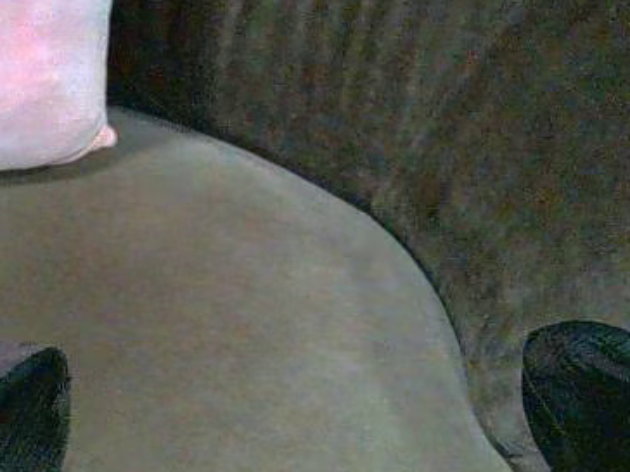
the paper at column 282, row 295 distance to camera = Not in frame.
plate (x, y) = Not found.
